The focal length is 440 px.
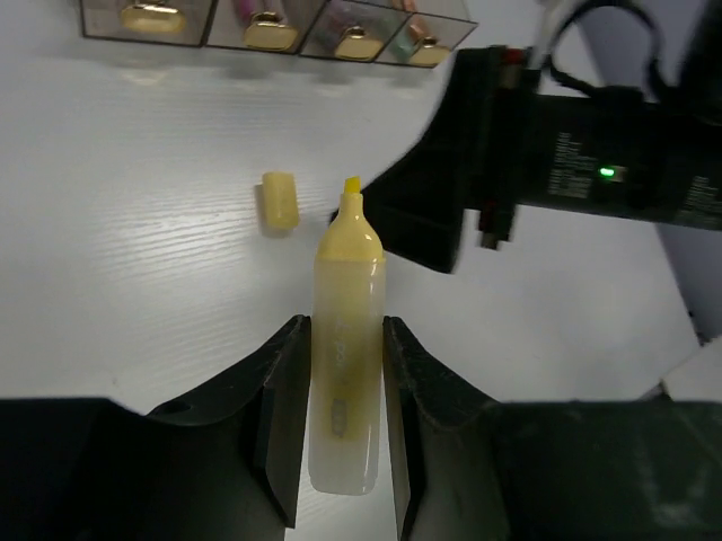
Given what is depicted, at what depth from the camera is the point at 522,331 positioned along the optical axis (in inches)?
17.00

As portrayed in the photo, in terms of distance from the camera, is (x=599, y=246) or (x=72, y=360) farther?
(x=599, y=246)

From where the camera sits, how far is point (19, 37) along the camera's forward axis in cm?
27.0

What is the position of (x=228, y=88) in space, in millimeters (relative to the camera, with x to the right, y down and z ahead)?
(-103, -144, 334)

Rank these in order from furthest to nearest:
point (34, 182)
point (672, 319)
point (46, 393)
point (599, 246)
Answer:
point (672, 319), point (599, 246), point (34, 182), point (46, 393)

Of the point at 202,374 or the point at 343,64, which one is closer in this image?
the point at 202,374

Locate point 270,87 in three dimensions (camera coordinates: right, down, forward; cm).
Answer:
(-7.6, -15.3, 35.4)

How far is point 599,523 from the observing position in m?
0.03

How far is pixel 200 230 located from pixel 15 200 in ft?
0.33

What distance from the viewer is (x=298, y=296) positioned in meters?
0.32

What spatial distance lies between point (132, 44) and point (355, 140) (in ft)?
0.59

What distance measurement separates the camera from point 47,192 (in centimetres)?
25.9

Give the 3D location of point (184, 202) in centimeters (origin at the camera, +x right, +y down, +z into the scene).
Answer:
(-12.2, -5.1, 29.7)

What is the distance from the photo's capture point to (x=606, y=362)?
0.49 metres

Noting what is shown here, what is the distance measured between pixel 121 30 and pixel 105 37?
0.041 ft

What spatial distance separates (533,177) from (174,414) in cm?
19.8

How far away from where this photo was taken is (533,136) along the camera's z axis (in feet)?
0.68

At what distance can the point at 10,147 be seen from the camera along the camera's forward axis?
0.25 meters

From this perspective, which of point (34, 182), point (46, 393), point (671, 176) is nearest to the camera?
point (671, 176)

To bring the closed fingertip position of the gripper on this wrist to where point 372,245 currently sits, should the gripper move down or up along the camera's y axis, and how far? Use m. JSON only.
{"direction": "up", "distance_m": 0.026}

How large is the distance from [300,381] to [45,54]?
0.30m

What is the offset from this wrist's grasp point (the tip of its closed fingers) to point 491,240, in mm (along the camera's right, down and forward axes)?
(72, -35, 80)

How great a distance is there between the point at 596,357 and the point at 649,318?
135 mm

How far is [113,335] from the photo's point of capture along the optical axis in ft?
0.85

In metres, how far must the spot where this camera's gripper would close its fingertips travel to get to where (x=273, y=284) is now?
0.18

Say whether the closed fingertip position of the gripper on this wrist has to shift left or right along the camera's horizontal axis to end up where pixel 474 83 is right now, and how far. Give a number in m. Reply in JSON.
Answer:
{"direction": "right", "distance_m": 0.051}

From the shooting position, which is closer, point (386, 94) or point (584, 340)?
point (386, 94)
